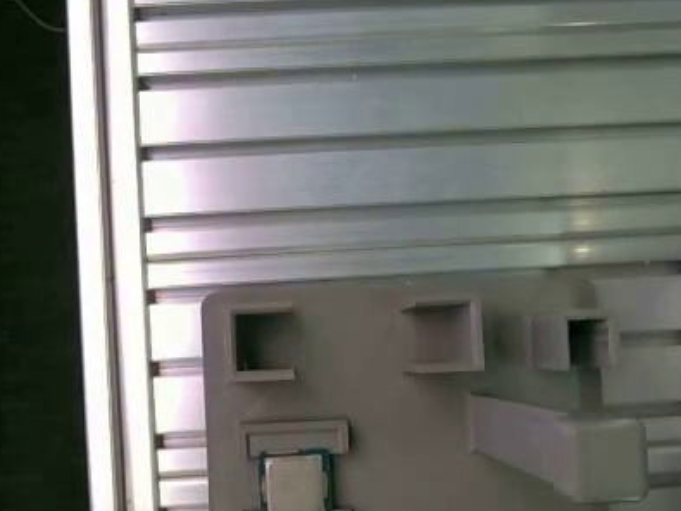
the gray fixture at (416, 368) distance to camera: 33.6 centimetres.
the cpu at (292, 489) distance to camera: 34.4 centimetres.
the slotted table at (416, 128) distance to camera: 39.9 centimetres.
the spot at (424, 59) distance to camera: 40.5 centimetres.
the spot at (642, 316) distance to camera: 39.9 centimetres.
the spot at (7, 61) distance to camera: 122.1 centimetres.
